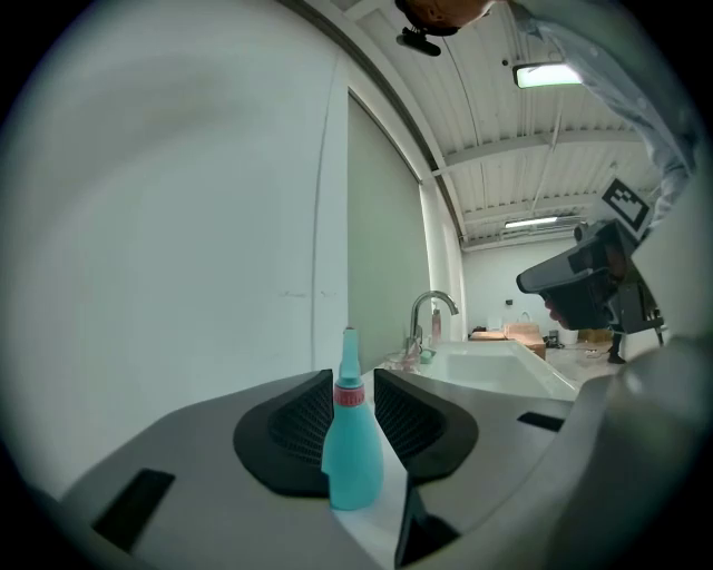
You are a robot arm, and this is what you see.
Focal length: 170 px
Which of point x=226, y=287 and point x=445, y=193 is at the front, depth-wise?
Point x=226, y=287

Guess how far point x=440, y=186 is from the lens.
~2.22 metres

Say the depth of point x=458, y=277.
~2.44 metres

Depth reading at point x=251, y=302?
~0.20 metres

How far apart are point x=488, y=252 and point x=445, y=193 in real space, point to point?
~2.40 metres

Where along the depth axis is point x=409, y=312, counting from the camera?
~1.10 metres

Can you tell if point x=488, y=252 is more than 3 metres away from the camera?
Yes

